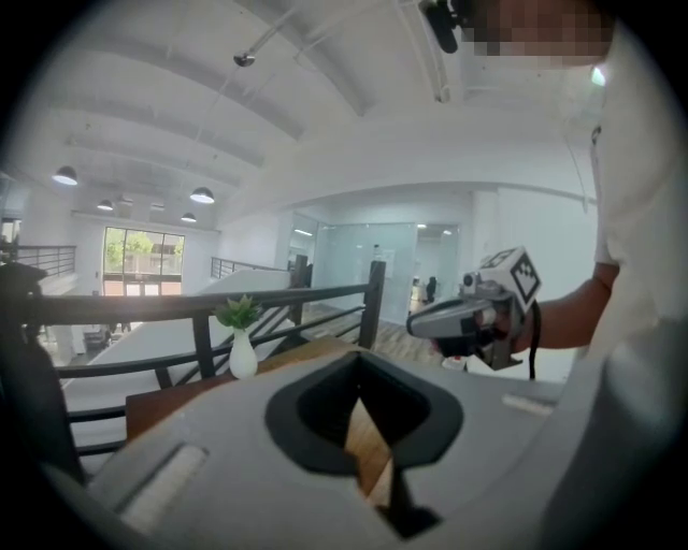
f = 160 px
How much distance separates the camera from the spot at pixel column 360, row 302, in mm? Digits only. 4259
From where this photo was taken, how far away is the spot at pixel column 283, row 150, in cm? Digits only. 309.9
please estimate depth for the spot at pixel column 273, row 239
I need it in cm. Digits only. 341.3
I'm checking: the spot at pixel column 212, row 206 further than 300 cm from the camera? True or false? true
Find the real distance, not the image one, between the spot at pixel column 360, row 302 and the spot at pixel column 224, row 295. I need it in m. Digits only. 3.850
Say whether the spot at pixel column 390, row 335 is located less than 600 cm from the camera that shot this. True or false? true
